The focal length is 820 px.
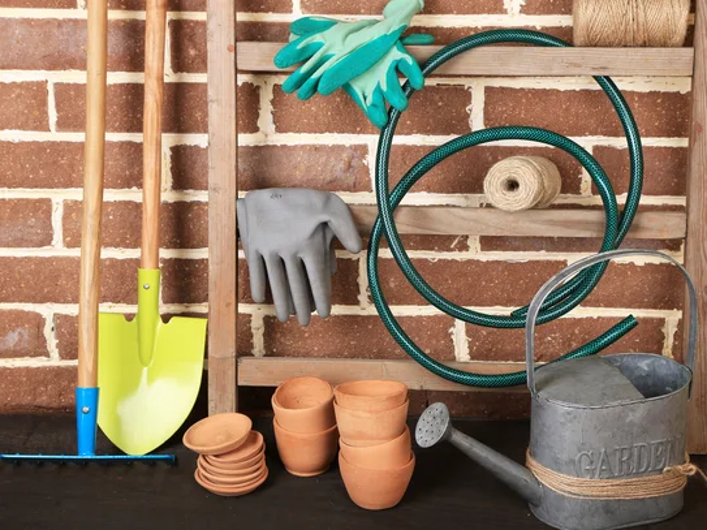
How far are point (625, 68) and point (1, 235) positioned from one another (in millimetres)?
1033

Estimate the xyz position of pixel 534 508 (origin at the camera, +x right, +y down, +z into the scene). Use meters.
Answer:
(0.24, 0.32, 1.09)

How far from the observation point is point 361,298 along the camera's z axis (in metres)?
1.40

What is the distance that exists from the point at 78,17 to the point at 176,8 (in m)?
0.16

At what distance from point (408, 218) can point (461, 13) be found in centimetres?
34

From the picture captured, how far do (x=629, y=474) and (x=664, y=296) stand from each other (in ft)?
1.42

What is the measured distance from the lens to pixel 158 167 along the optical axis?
129 cm

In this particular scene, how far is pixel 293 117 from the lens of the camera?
1346 millimetres

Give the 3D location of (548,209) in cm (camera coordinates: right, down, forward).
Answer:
(31, -9, 132)

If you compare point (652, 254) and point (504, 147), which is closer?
point (652, 254)

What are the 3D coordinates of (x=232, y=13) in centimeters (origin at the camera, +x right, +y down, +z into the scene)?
(-18, -38, 123)

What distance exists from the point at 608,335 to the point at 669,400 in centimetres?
21

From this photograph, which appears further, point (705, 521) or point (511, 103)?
point (511, 103)

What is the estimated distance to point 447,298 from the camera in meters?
1.39

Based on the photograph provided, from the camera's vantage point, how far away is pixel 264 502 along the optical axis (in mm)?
1127

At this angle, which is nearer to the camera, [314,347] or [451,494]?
[451,494]

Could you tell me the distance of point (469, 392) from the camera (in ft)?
4.68

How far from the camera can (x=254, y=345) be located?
142 cm

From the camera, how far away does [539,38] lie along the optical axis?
1222mm

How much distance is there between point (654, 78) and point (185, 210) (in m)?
0.79

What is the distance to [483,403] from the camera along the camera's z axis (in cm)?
143
